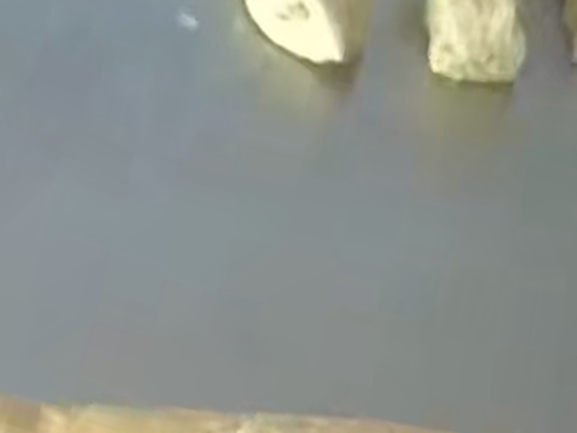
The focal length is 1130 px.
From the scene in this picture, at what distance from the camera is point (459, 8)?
67.2 centimetres

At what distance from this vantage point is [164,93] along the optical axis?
26.37 inches

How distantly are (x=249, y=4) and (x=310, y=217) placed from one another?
143 mm

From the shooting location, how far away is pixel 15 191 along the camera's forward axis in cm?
63.4

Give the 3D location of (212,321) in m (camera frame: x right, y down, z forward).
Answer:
(-0.047, 0.064, 0.687)

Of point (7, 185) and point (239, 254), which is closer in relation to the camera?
point (7, 185)

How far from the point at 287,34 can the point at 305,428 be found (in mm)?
318

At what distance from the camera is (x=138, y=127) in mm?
657

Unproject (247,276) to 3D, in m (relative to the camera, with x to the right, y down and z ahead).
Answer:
(-0.026, 0.038, 0.705)

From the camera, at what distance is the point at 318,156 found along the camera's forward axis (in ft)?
2.31

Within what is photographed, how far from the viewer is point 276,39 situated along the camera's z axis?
0.70 m

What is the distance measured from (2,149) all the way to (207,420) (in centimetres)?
27.2

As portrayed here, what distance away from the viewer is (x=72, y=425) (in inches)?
17.07

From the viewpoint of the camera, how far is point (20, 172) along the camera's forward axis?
25.12 inches

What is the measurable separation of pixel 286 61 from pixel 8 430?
0.33 m

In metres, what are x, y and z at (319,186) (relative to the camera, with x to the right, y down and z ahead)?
(0.020, -0.019, 0.722)

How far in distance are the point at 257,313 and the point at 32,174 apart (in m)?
0.17

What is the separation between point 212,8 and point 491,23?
179 mm

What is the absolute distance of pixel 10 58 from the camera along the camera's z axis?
673 millimetres
